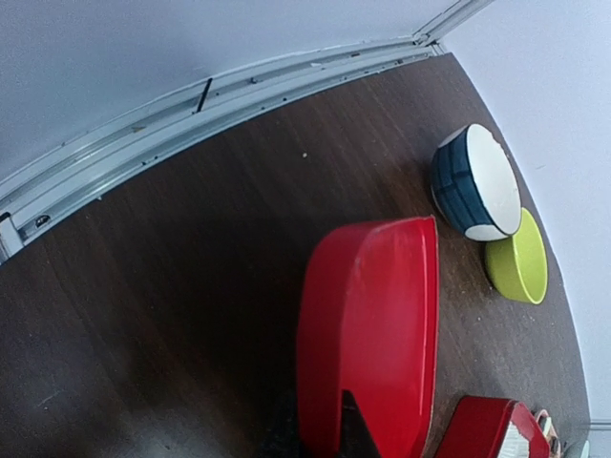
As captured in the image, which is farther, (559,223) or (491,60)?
(559,223)

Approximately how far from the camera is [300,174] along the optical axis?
0.223 meters

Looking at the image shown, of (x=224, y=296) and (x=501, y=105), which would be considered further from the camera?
(x=501, y=105)

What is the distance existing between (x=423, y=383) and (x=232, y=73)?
0.296 meters

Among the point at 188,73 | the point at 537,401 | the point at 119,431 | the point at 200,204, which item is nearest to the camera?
the point at 119,431

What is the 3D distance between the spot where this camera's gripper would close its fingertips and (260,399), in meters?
0.094

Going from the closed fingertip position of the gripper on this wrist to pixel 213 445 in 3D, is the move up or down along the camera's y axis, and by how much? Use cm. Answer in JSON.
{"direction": "down", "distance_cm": 6.3}

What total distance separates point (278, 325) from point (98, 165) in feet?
0.464

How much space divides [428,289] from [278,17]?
243 mm

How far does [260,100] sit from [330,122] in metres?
0.062

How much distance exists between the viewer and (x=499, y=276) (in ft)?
1.024

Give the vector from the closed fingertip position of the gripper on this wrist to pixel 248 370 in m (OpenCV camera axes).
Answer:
(-0.039, 0.023, 0.079)

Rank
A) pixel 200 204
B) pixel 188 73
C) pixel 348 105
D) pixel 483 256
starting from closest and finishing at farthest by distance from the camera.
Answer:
pixel 200 204, pixel 188 73, pixel 348 105, pixel 483 256

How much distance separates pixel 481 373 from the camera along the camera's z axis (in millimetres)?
297

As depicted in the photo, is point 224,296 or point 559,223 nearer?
point 224,296

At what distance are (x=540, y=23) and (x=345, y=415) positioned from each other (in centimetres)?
61.2

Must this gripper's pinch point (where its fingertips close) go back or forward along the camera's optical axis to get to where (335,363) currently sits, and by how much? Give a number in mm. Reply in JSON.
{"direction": "back", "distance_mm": 24}

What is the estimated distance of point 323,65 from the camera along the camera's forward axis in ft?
0.931

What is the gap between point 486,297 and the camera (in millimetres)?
329

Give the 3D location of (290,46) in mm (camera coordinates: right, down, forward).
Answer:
(-22, -182, 267)

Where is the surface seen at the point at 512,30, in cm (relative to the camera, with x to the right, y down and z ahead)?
(33.6, -35.4, 39.5)

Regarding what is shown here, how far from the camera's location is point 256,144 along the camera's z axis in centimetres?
20.9

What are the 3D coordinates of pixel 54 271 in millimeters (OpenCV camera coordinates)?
(-132, 17, 126)

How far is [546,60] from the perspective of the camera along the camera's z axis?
387 mm

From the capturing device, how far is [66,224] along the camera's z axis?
0.440 ft

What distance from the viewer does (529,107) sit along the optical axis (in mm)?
451

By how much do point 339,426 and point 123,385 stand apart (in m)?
0.125
